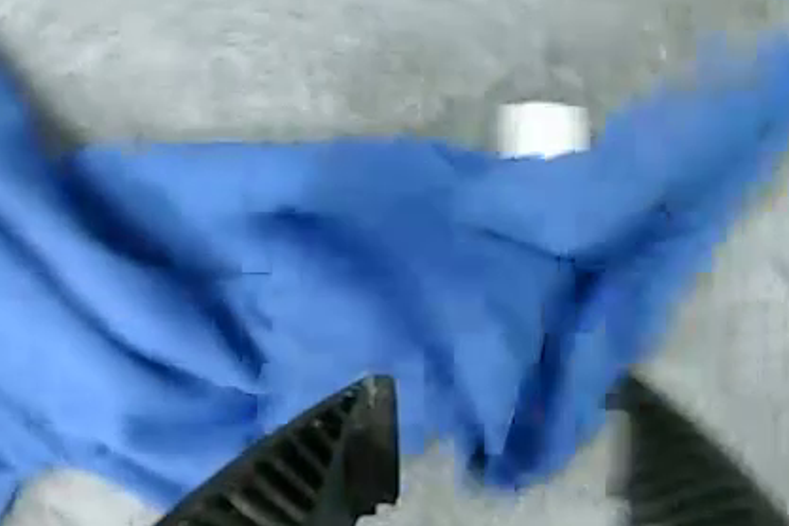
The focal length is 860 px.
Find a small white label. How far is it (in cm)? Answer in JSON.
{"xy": [538, 127], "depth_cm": 27.3}
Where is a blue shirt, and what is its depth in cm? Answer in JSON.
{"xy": [135, 313], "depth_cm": 25.9}
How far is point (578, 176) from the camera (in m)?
0.261
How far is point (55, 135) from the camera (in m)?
0.270
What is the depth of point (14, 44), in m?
0.267
